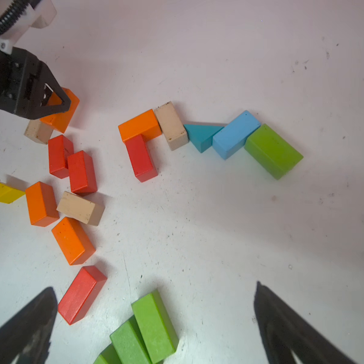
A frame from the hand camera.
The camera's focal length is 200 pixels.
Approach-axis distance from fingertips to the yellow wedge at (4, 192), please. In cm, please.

23.0 cm

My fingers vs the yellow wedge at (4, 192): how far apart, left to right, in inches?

Left: 10.1 in

